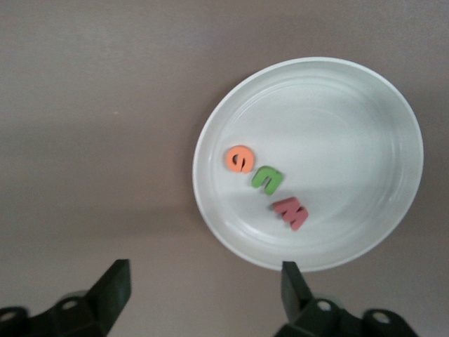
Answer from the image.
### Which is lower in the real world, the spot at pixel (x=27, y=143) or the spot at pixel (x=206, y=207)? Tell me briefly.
It's the spot at pixel (x=27, y=143).

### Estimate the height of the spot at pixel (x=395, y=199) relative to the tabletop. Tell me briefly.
It's 0.02 meters up.

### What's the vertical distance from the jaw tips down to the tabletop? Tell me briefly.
The drop is 0.11 meters.

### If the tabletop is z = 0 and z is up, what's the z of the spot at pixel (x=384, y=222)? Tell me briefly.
It's 0.02 meters up.

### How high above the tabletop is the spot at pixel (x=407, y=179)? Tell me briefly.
Its height is 0.02 meters.

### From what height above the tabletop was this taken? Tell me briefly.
It's 0.25 meters up.

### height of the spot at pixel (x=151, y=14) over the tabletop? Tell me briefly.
Its height is 0.00 meters.

